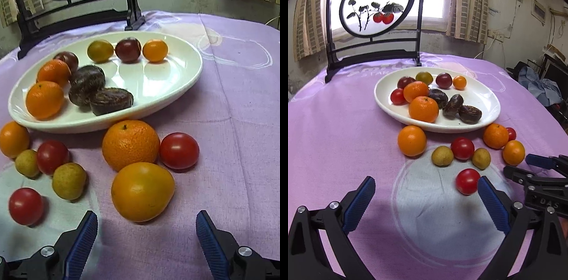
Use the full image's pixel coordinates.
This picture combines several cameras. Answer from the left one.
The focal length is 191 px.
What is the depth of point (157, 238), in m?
0.120
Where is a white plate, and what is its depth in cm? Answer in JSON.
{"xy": [177, 75], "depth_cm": 21.6}
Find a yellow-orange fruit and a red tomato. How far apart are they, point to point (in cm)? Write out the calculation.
Yellow-orange fruit: pixel (142, 191), depth: about 10.9 cm
Red tomato: pixel (179, 151), depth: about 13.5 cm
Difference across the image: about 3.6 cm
Depth difference = 13.5 - 10.9 = 2.6 cm
Total distance = sqrt(difference across the image^2 + depth difference^2) = sqrt(3.6^2 + 2.6^2) = 4.4 cm
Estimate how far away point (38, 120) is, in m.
0.185
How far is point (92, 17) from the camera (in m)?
0.374
